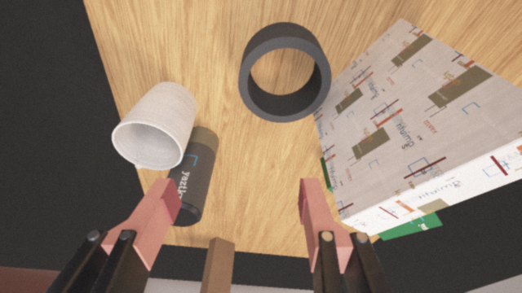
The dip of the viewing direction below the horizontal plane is 47°.
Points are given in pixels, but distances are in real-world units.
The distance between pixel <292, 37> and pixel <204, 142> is 176 mm.
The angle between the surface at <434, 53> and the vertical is 0°.
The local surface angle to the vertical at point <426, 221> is 90°.
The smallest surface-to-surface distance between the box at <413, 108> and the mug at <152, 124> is 147 mm.
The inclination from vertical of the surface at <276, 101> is 0°.
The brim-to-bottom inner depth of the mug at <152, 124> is 86 mm.
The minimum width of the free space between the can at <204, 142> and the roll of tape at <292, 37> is 89 mm.
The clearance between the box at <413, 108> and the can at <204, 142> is 143 mm.
